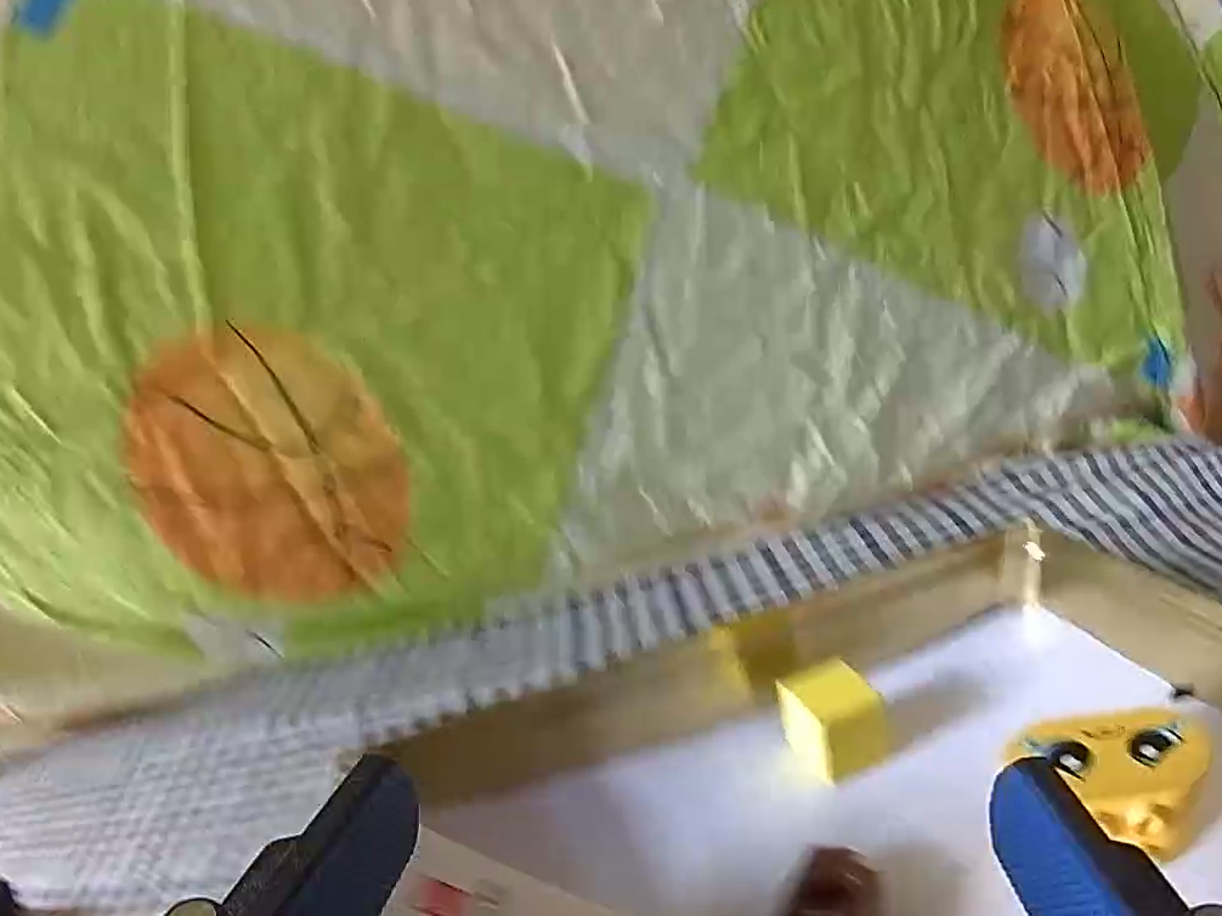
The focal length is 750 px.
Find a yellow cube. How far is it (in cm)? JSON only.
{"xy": [830, 711], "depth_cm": 23.9}
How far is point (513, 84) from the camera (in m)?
0.311
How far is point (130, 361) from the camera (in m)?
0.288
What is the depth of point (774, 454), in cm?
42.0
